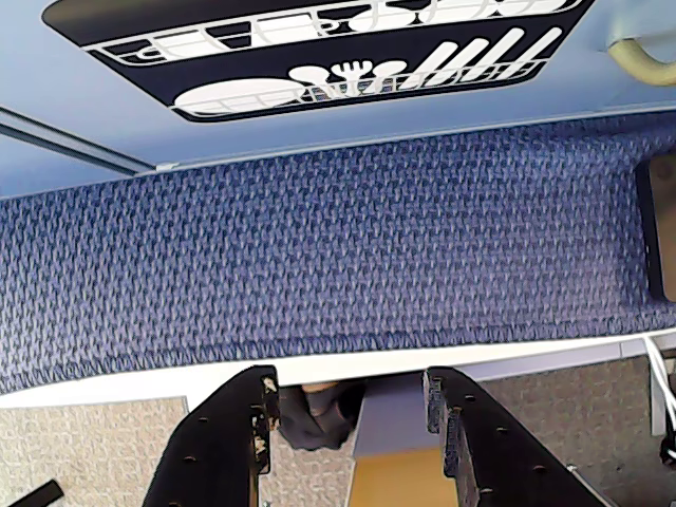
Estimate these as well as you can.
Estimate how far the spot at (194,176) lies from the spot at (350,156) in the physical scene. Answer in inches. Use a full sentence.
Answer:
The distance of the spot at (350,156) from the spot at (194,176) is about 2.8 inches.
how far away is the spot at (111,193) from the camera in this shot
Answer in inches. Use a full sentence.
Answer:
In camera coordinates, the spot at (111,193) has a depth of 12.4 inches.
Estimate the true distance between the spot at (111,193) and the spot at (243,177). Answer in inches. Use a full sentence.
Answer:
The distance separating the spot at (111,193) and the spot at (243,177) is roughly 2.5 inches.
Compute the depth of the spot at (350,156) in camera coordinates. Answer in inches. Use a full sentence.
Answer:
The camera's distance to the spot at (350,156) comes out to 12.4 inches.
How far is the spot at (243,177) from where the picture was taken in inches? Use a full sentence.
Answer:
The distance between the lens and the spot at (243,177) is 12.4 inches.
